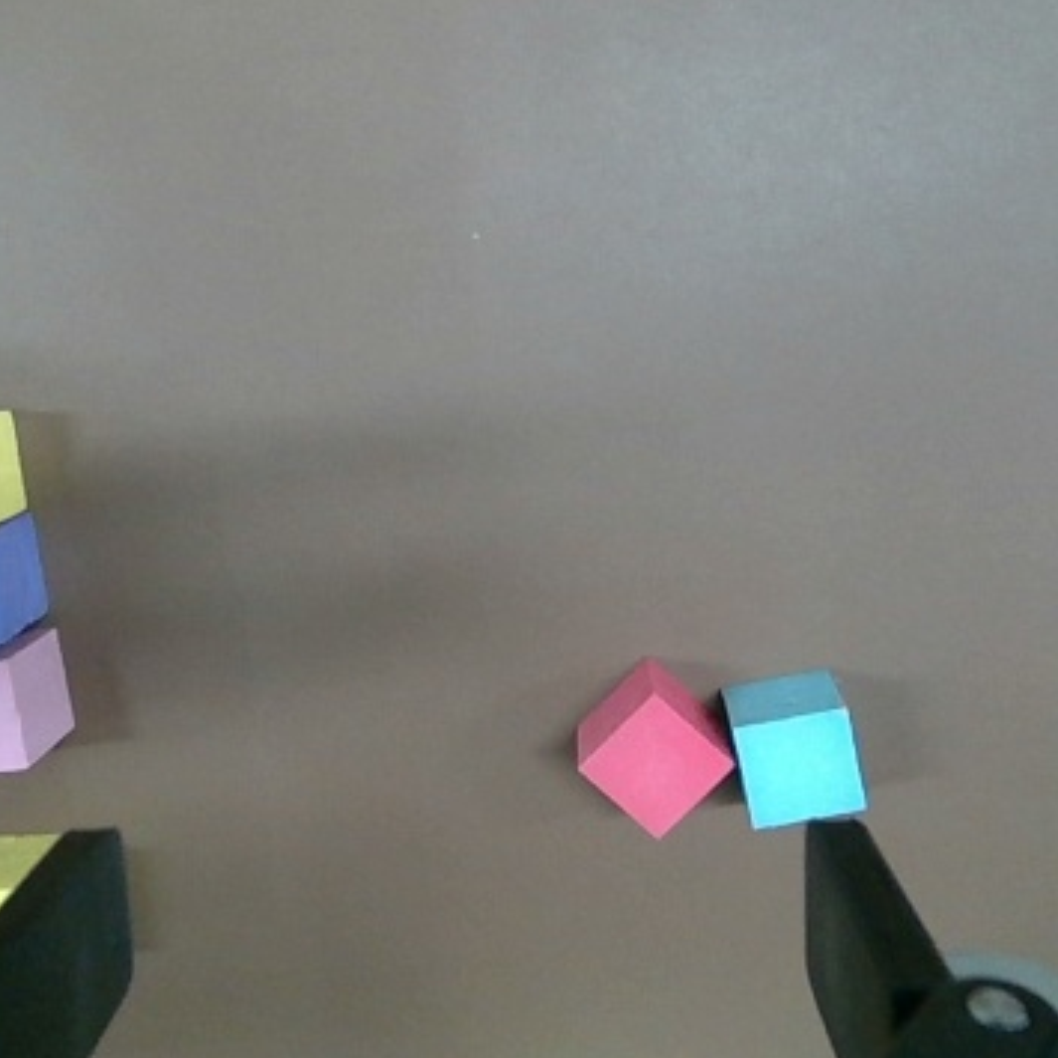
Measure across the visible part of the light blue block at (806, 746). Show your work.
Physical size ~ 6.2 cm
Endpoints: (740, 759), (858, 737)
Size in pixels = sqrt((858 - 740)**2 + (759 - 737)**2) = 120 px
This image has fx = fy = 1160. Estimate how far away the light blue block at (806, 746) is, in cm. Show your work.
Depth = focal length * physical size / size in pixels = 1160 * 6.2 / 120 = 59.9 cm
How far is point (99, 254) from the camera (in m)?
0.64
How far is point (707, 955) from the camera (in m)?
0.68
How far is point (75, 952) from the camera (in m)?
0.13
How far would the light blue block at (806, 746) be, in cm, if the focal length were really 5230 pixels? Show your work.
Depth = focal length * physical size / size in pixels = 5230 * 6.2 / 120 = 270.2 cm
